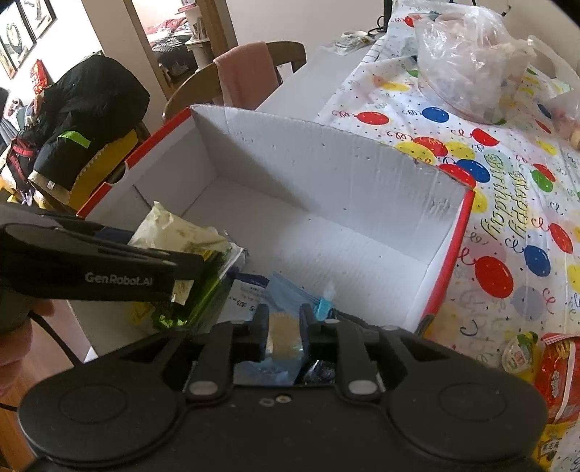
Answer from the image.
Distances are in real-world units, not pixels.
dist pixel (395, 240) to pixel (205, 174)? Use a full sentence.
The straight-line distance between pixel (395, 240) and pixel (205, 174) is 9.2 inches.
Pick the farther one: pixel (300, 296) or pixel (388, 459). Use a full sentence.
Comparing pixel (388, 459) and pixel (300, 296), the more distant object is pixel (300, 296).
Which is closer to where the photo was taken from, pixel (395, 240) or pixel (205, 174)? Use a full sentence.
Between pixel (205, 174) and pixel (395, 240), the nearer to the camera turns out to be pixel (395, 240).
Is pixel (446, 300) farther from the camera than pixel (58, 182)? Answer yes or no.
No
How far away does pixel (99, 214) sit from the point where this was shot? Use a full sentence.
Pixel (99, 214) lies at roughly 8.5 inches from the camera.
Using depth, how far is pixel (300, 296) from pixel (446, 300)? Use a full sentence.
Measured point to point, pixel (300, 296) and pixel (446, 300) are 5.3 inches apart.
